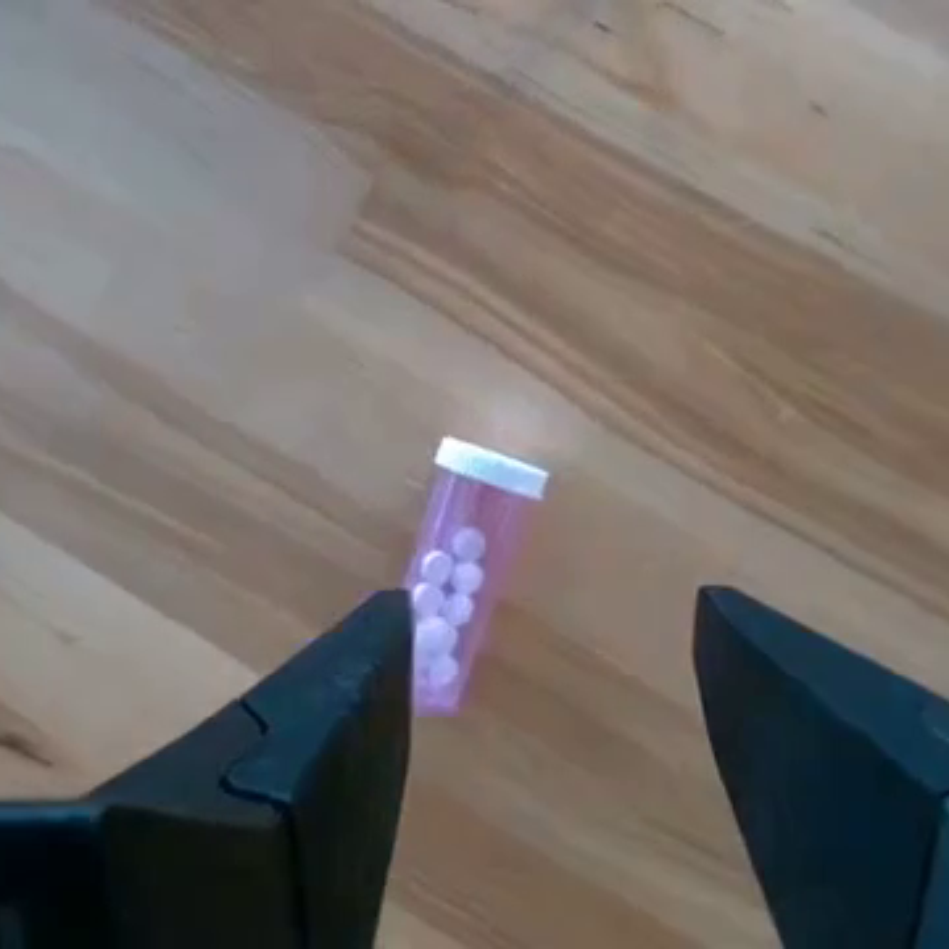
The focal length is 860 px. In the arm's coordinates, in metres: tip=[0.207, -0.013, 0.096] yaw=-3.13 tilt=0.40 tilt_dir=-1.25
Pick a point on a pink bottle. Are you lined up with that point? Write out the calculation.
Pink bottle: at (454, 578)
Where the gripper would land: (584, 559)
Gap right in the image ≈ -0.033 m
Gap up in the image ≈ -0.005 m
Image right, in the arm's axes = (cos(yaw), sin(yaw)) = (cos(-3.13), sin(-3.13)) = (-1.000, -0.012)
Image up, in the arm's axes = (-sin(yaw), cos(yaw)) = (0.012, -1.000)
Move = gap right × image right + gap up × image up = -0.033 × (-1.000, -0.012) + (-0.005) × (0.012, -1.000) = (0.033, 0.005) m
New position = tip + move = (0.207, -0.013) + (0.033, 0.005) = (0.240, -0.008) m
Distance to move = √(0.033² + 0.005²) = 0.033 m
Lined up (within 0.02 m)? 0.033 ≥ 0.02, so no
